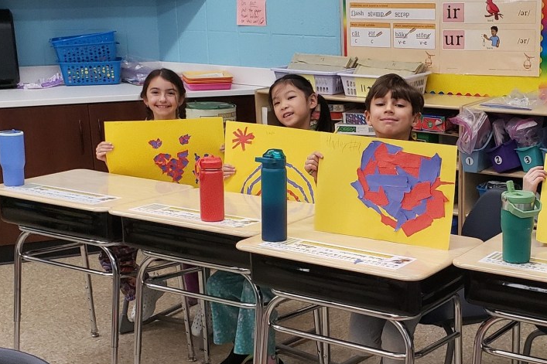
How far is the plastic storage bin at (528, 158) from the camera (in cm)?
381.6
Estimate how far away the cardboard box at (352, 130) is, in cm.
430.1
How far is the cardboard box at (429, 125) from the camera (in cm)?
403.5
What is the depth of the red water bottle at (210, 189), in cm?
256.6
